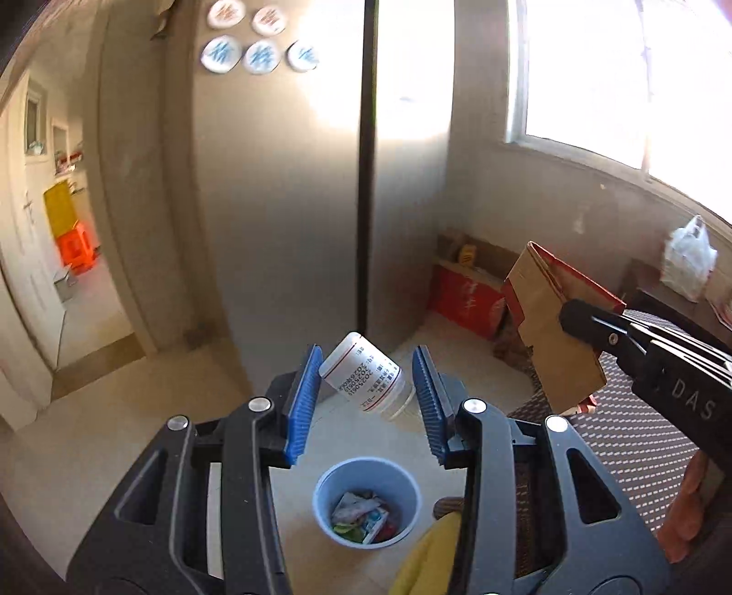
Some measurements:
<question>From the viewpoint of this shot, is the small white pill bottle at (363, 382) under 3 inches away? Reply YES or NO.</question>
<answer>NO</answer>
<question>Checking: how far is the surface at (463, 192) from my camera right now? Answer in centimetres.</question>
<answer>roughly 139.8 centimetres</answer>
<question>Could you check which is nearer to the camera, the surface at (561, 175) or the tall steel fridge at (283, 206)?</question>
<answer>the tall steel fridge at (283, 206)</answer>
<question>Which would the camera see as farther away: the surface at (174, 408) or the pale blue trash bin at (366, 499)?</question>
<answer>the surface at (174, 408)</answer>
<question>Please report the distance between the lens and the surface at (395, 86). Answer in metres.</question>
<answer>roughly 0.659 metres</answer>
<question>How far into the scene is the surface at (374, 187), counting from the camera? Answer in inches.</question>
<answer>roughly 30.4 inches</answer>
